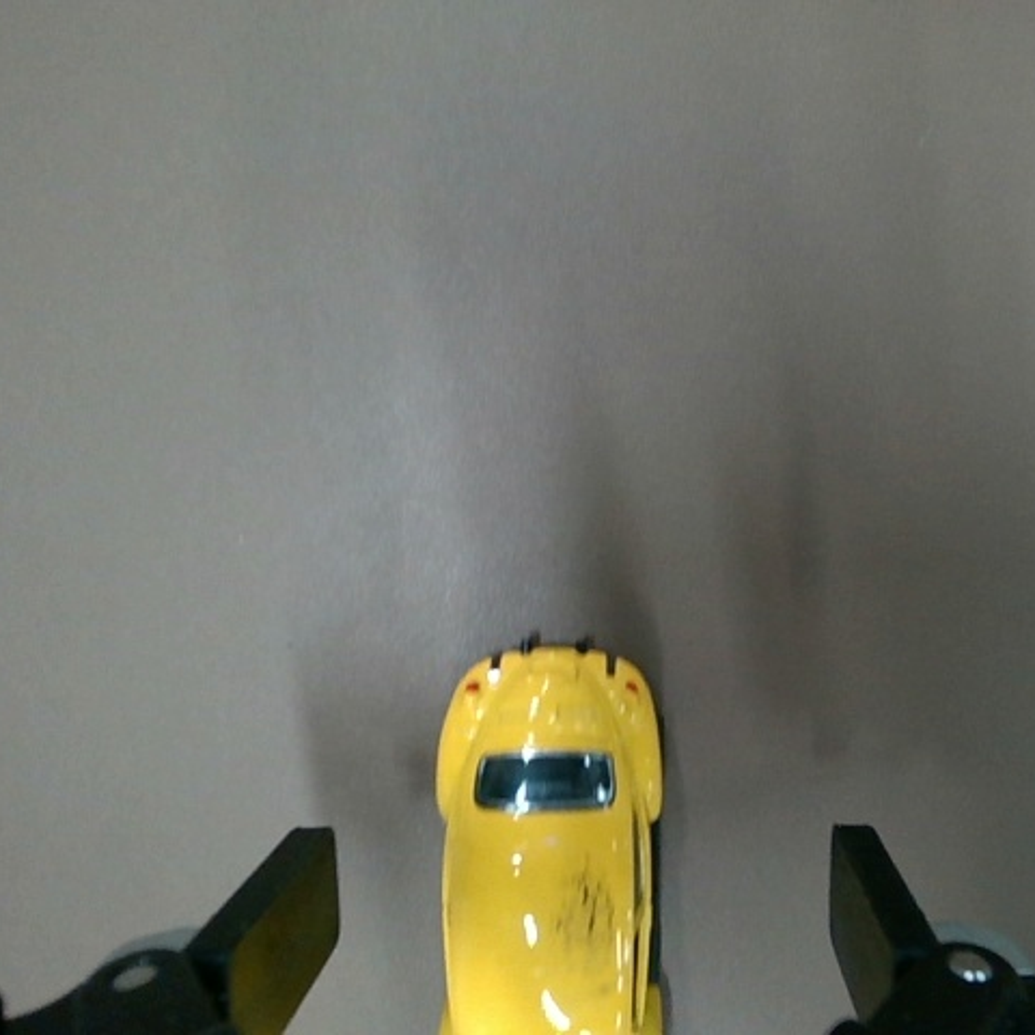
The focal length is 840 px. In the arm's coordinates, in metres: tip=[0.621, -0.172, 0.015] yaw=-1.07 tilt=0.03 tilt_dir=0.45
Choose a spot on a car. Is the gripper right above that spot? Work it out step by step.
Car: at (548, 764)
Spot straight below the gripper: (586, 842)
Error right in the picture ≈ -0.006 m
Error up in the picture ≈ 0.019 m
Picture right, in the arm's axes = (cos(yaw), sin(yaw)) = (cos(-1.07), sin(-1.07)) = (0.480, -0.877)
Picture up, in the arm's axes = (-sin(yaw), cos(yaw)) = (0.877, 0.480)
Move = error right × picture right + error up × picture up = -0.006 × (0.480, -0.877) + 0.019 × (0.877, 0.480) = (0.014, 0.014) m
New position = tip + move = (0.621, -0.172) + (0.014, 0.014) = (0.635, -0.158) m
Length of the move = √(0.014² + 0.014²) = 0.01980 m
Lined up (within 0.02 m)? 0.01980 < 0.02, so yes
